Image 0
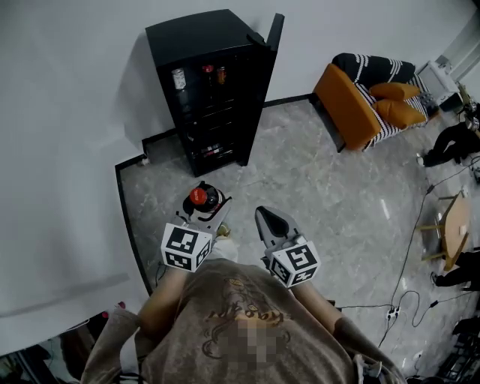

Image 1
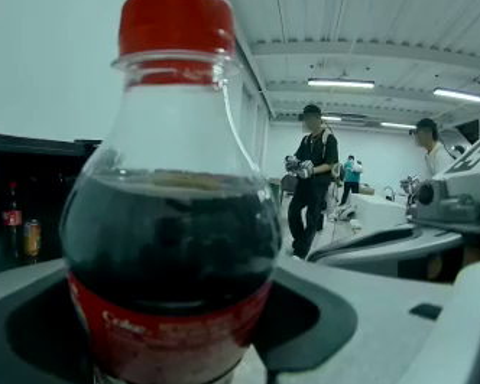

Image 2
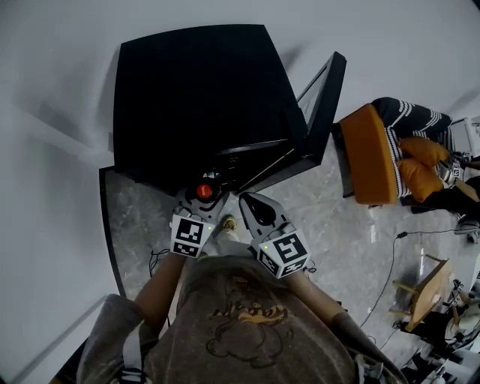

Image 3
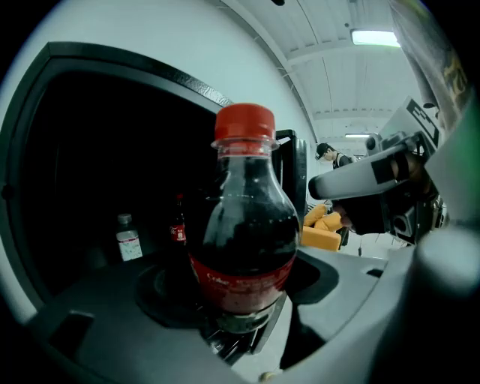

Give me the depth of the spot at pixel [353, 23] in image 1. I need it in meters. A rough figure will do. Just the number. 2.3
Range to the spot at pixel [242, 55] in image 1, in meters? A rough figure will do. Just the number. 3.1
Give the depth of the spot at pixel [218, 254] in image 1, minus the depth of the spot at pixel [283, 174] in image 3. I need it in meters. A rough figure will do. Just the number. -0.2
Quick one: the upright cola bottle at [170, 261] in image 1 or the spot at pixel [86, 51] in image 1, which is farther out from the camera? spot at pixel [86, 51] in image 1
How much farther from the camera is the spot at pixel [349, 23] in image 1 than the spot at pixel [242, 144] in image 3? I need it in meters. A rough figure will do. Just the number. 2.2
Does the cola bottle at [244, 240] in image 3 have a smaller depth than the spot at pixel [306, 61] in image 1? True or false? True.
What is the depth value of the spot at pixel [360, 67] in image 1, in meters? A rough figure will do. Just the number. 3.4
